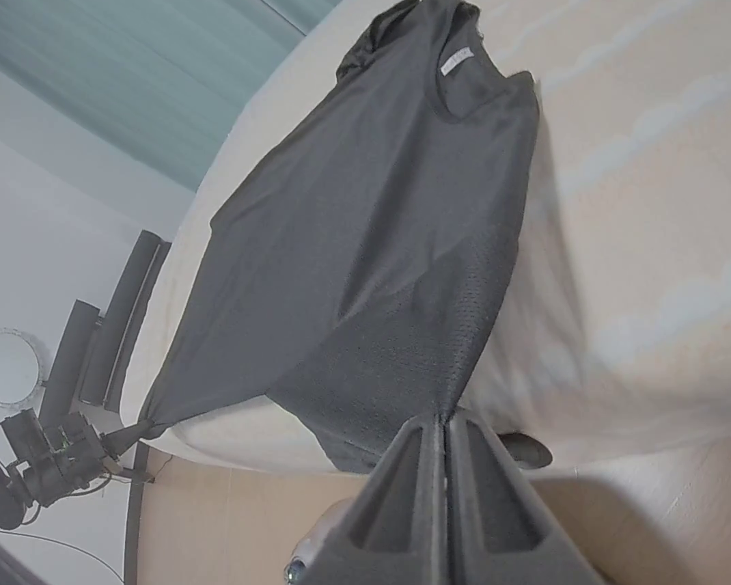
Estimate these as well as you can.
Which one's nearer, point (x=486, y=64) or point (x=645, y=302)? Reply in plain English. Of point (x=486, y=64) and point (x=645, y=302), nearest the camera position is point (x=645, y=302).
Point (x=621, y=441) vs point (x=492, y=296), which is nearer the lens? Reply in plain English. Between point (x=621, y=441) and point (x=492, y=296), the one that comes first in depth is point (x=492, y=296).
Estimate depth: point (x=272, y=203). Reply in plain English. From the look of it, point (x=272, y=203) is 467 mm from the camera.
Check if point (x=224, y=111) is closer to camera than point (x=648, y=331). Reply YES or NO. NO
